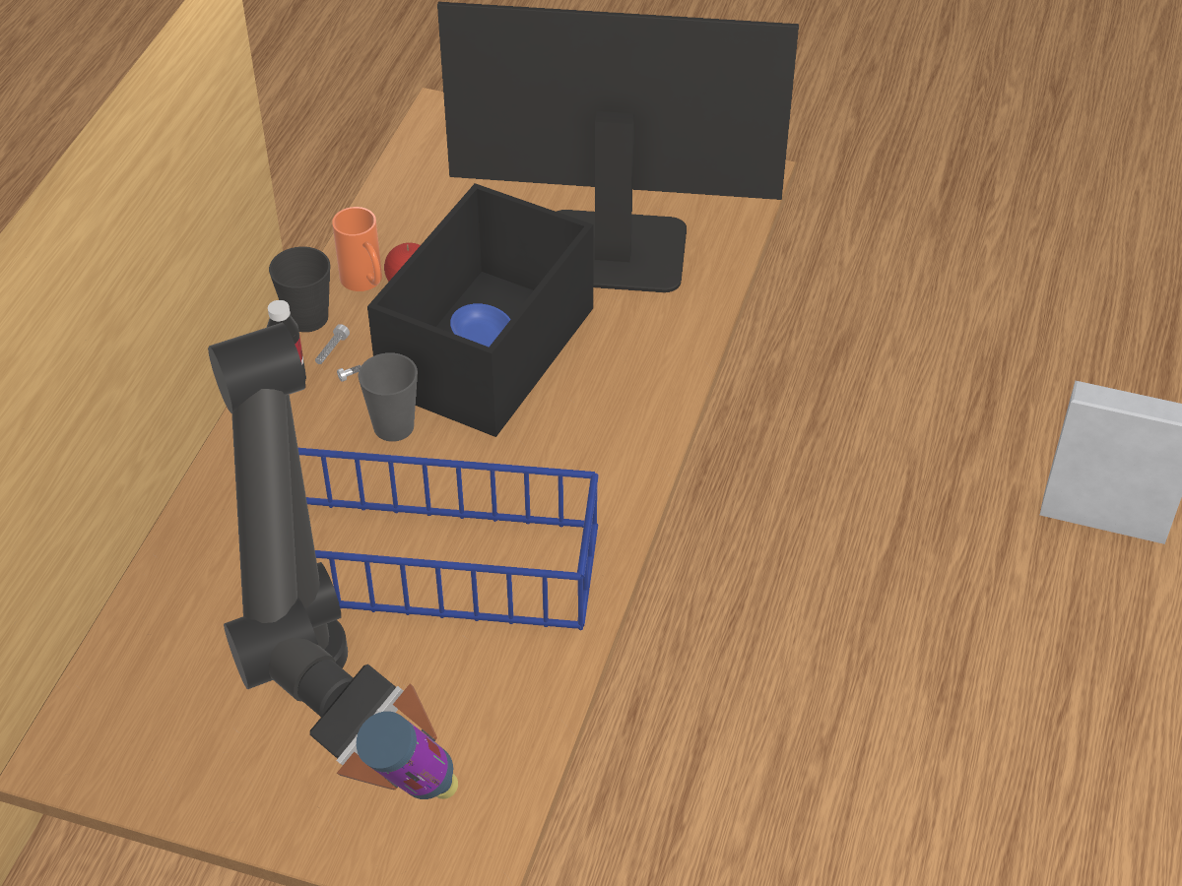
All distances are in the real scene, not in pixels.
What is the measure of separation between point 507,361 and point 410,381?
0.15 metres

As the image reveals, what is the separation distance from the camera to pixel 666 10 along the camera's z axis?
4.79m

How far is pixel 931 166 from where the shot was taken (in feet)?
14.38

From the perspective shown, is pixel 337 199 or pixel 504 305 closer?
pixel 504 305

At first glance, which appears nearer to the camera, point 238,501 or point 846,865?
point 238,501

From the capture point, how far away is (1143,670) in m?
3.43

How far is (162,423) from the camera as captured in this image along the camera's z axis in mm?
3330

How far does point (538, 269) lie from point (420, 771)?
115.3 centimetres

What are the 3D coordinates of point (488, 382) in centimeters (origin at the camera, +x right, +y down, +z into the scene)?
(-14.3, -8.4, 262.9)

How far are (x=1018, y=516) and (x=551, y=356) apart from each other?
50.42 inches

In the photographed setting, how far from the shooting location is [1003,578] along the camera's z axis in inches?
140.63

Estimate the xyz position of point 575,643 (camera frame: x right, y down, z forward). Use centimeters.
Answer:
(-2.0, 26.1, 246.5)

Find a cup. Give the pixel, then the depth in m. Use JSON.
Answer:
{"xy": [390, 394], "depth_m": 2.614}

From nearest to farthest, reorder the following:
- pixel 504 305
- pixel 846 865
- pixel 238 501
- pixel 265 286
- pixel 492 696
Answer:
1. pixel 238 501
2. pixel 492 696
3. pixel 504 305
4. pixel 846 865
5. pixel 265 286

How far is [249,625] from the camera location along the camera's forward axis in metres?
2.01

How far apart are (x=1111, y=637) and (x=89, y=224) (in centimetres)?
194.9

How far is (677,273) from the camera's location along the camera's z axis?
2.92m

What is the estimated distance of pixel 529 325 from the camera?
2.67 meters
